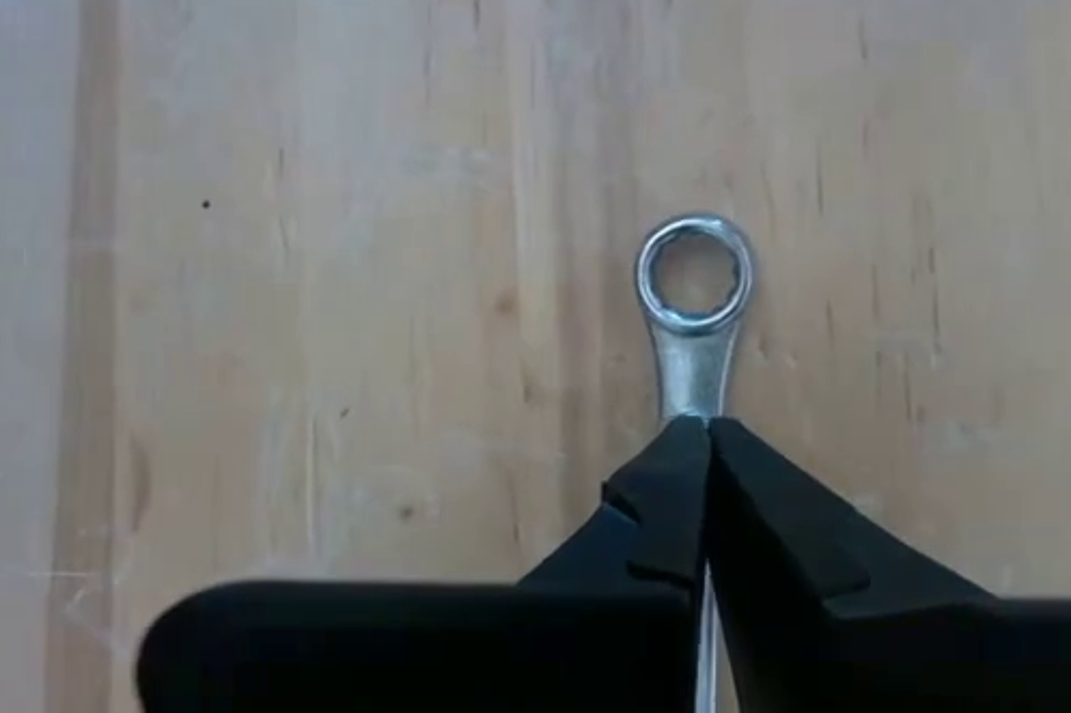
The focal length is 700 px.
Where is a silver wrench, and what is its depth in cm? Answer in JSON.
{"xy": [690, 334], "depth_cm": 11.7}
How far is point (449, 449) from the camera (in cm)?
12.6
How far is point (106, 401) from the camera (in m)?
0.14
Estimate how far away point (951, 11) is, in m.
0.12
